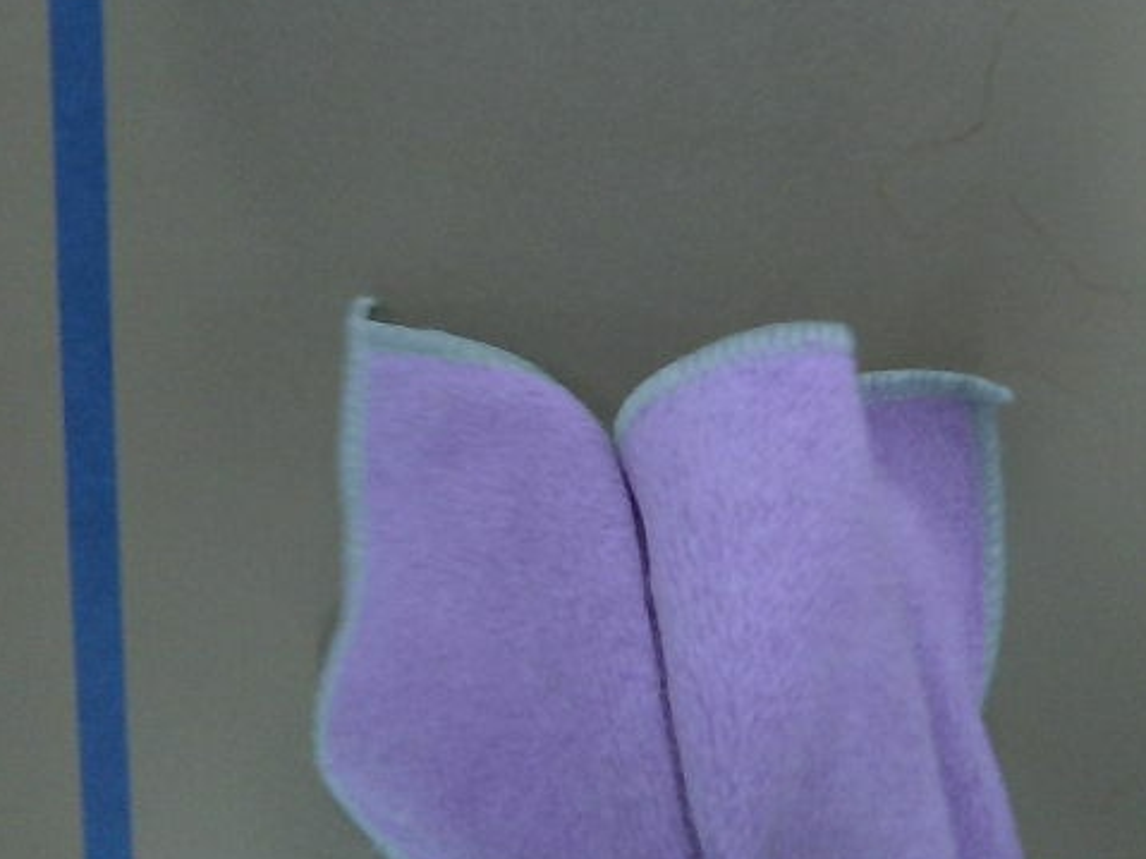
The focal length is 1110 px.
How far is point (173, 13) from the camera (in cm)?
20.7
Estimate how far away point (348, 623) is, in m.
0.205
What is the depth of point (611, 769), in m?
0.179
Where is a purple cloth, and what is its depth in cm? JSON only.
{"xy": [683, 652], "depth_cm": 17.9}
